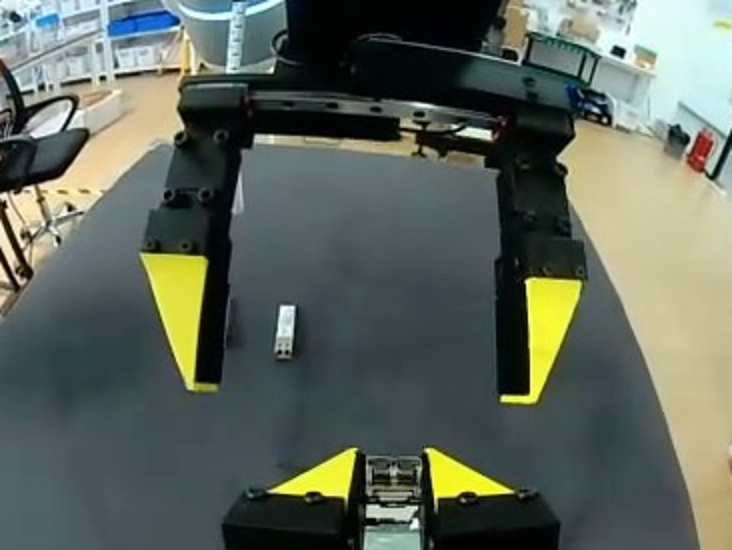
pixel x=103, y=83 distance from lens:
340.1 centimeters.
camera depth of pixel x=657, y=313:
151.8 centimeters.
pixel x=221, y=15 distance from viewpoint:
24.3 centimeters.
